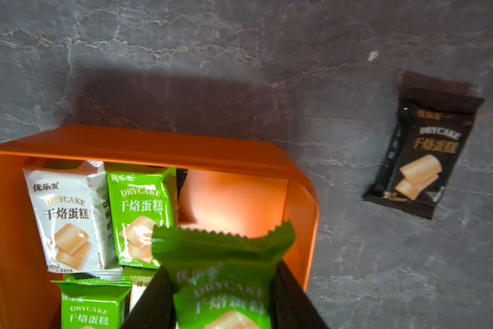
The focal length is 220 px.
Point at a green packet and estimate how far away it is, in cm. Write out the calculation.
Position in the image: (143, 187)
Endpoints: (111, 216), (176, 216)
Apparent size = 176 - 111 = 65 px
Real size ≈ 4.4 cm
Distance = focal length * real size / apparent size = 220 * 4.4 / 65 = 14.9 cm
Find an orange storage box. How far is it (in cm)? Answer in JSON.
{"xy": [282, 202], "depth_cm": 17.9}
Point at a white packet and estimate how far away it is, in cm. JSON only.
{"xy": [69, 194], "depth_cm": 14.5}
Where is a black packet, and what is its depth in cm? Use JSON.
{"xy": [434, 115], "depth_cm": 14.8}
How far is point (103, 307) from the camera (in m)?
0.168
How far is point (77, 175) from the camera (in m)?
0.142
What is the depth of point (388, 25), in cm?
14.9
